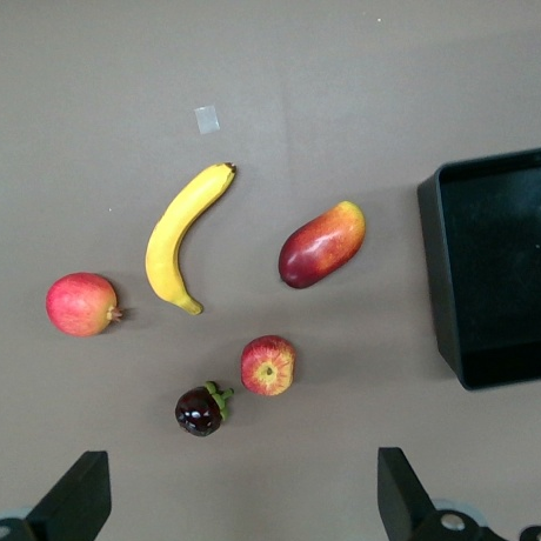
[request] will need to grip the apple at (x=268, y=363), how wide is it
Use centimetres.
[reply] I'd estimate 6.2 cm.
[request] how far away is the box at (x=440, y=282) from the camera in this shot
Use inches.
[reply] That's 20.2 in.
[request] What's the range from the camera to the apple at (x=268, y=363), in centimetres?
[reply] 53.3 cm.
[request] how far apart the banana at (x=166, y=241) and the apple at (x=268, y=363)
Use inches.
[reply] approx 7.3 in
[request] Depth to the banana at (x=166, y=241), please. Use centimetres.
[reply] The depth is 53.1 cm.
